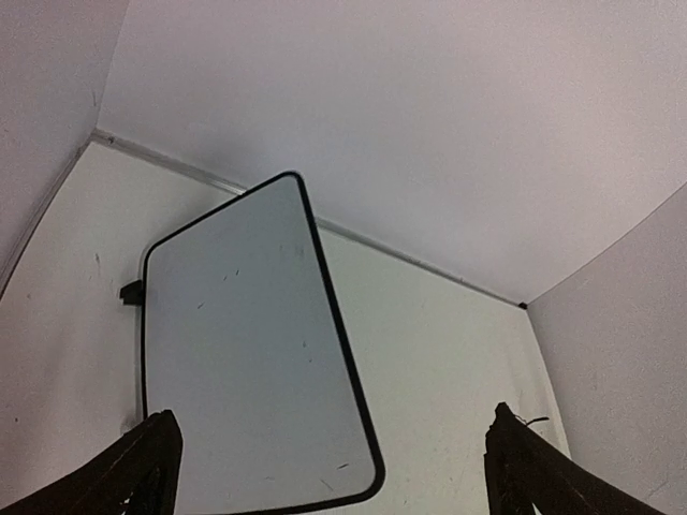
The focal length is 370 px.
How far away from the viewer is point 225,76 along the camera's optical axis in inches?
18.40

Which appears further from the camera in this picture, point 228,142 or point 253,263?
point 228,142

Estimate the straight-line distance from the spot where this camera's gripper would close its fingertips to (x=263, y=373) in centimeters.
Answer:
18.4

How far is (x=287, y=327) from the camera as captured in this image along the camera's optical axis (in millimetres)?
275

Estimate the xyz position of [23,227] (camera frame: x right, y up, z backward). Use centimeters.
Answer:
(-37.7, 2.8, -33.1)

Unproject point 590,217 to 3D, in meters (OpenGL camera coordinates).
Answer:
(0.603, 0.079, -0.712)

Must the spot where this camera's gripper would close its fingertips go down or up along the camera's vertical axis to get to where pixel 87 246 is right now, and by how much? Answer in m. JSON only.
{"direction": "up", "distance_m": 0.057}

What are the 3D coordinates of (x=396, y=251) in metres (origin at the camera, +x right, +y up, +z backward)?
(0.130, -0.002, -0.754)

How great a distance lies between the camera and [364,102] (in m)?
0.512

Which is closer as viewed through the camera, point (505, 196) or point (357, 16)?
point (357, 16)

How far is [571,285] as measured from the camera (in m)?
0.877

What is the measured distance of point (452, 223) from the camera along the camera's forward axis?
710mm

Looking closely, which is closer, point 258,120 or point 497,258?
point 258,120

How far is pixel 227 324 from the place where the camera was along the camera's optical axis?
0.985ft

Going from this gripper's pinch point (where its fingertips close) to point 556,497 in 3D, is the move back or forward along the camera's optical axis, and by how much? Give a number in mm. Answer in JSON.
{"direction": "back", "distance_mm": 40}

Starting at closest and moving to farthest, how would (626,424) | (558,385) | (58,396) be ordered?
(58,396), (626,424), (558,385)

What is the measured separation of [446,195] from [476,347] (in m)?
0.317

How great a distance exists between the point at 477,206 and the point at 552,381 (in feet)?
1.813

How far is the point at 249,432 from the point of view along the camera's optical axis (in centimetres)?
24.6

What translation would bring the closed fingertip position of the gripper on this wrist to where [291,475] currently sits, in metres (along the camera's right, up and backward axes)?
(-0.030, -0.104, -0.126)

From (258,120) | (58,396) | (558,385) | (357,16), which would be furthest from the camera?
(558,385)

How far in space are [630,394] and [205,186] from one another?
3.346ft

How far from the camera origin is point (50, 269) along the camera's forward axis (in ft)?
1.081

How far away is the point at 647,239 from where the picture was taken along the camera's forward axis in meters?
0.706

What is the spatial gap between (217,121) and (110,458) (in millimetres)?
537

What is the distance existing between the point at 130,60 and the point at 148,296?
34.7 centimetres

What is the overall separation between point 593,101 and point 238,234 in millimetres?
617
